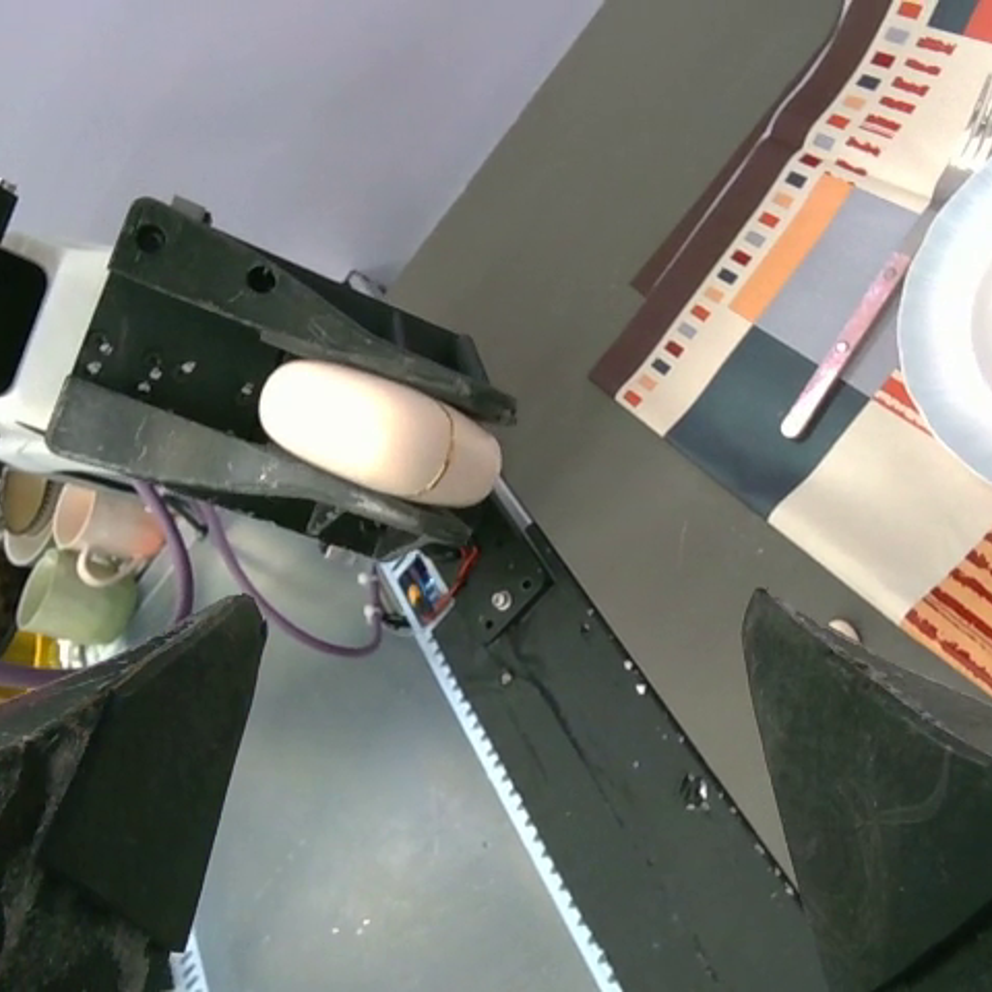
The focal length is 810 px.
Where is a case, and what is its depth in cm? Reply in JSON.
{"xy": [381, 432], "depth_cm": 16.7}
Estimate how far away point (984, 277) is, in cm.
39.2
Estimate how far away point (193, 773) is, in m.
0.12
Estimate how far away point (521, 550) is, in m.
0.56
